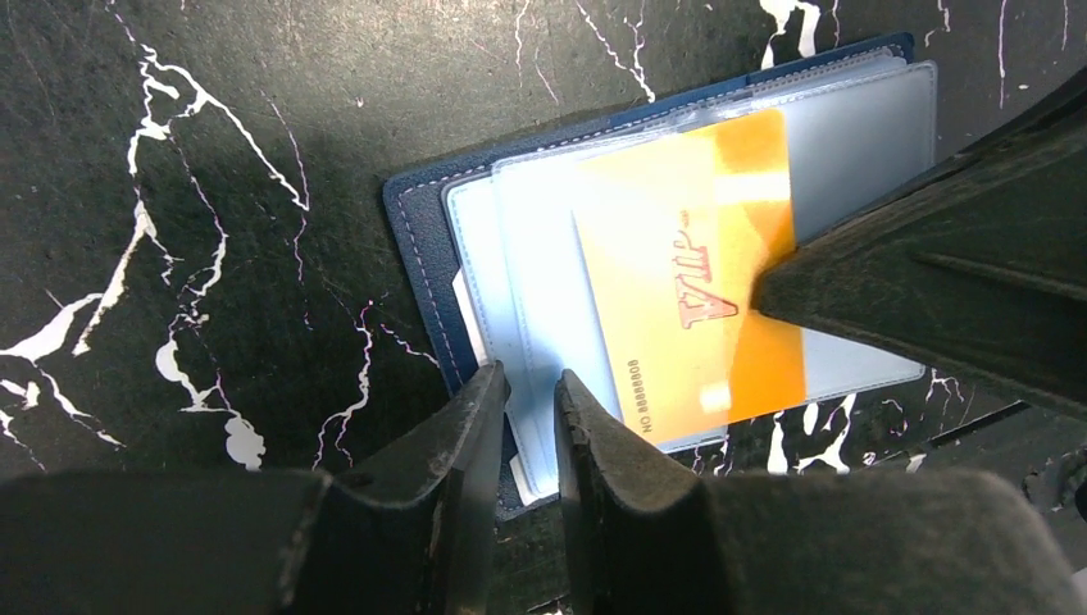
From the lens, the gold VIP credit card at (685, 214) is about 14 cm away.
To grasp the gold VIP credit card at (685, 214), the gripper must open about 5 cm.
